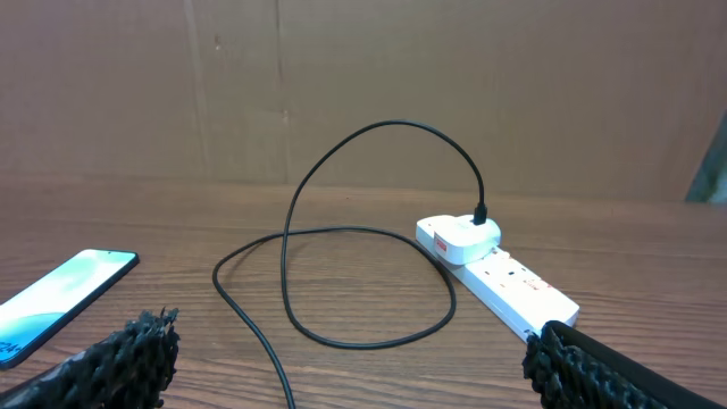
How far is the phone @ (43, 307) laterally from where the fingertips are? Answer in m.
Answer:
0.305 m to the left
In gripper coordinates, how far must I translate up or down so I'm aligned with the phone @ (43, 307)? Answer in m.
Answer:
0.165 m down
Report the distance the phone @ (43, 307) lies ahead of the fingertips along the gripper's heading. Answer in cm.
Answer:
20.3 cm
